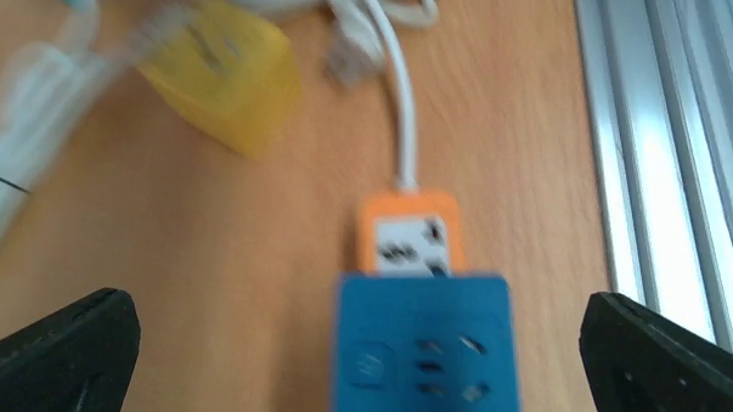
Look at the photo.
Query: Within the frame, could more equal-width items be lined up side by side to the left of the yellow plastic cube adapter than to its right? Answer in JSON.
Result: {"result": "no"}
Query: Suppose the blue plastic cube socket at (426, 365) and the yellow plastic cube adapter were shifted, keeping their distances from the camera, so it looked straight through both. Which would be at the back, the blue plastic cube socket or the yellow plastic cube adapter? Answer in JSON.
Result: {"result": "the yellow plastic cube adapter"}
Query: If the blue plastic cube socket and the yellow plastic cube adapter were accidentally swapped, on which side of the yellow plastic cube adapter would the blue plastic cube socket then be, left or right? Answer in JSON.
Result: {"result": "left"}
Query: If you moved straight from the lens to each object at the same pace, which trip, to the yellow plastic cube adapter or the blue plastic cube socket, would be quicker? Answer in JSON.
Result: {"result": "the blue plastic cube socket"}
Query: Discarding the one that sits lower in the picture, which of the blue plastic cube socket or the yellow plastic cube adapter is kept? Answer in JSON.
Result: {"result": "the yellow plastic cube adapter"}
